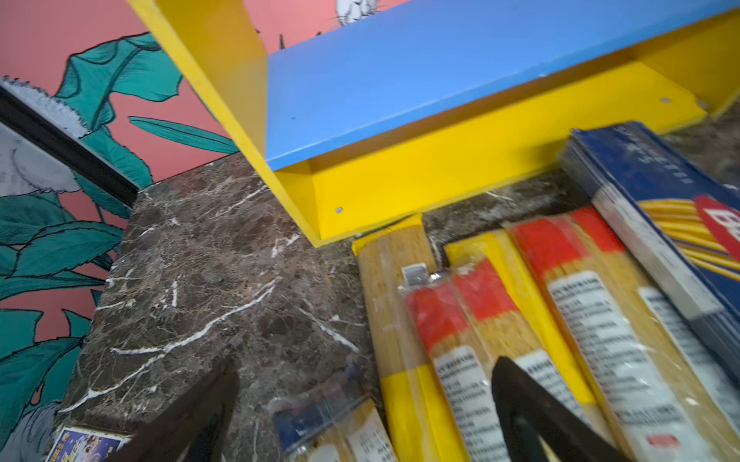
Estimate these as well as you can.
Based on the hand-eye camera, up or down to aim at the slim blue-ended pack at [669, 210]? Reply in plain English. That's a move up.
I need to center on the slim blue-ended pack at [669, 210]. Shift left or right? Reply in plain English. right
